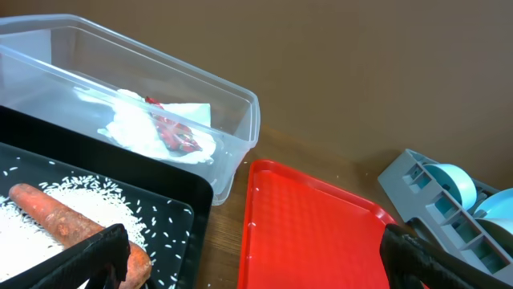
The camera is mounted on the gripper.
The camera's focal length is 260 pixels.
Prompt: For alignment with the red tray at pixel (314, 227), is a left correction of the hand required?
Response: no

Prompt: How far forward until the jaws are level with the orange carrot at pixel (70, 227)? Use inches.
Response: approx. 3.5 in

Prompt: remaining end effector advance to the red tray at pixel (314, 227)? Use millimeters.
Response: approx. 226 mm

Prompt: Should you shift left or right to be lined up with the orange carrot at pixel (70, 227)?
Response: left

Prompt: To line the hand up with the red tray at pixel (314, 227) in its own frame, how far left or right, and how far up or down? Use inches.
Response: right 3.4 in / down 8.3 in

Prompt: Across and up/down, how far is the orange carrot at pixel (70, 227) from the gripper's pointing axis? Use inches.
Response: left 6.0 in / down 3.2 in

